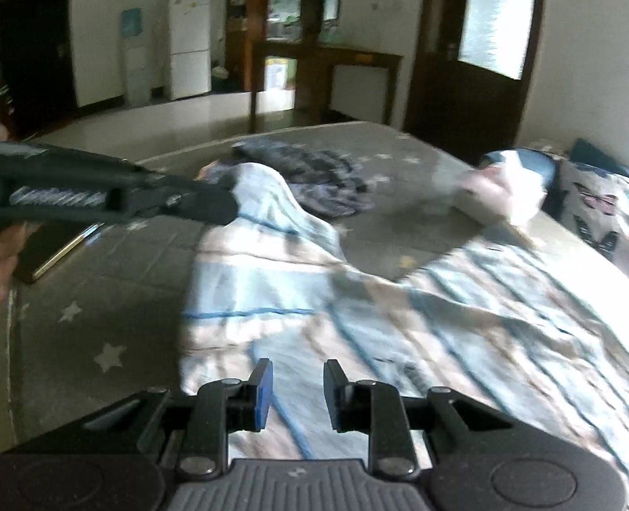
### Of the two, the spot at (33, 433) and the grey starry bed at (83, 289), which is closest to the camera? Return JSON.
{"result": "spot at (33, 433)"}

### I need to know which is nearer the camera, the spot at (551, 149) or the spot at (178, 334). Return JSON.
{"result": "spot at (178, 334)"}

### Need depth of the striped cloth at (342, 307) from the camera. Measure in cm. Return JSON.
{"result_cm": 25.5}

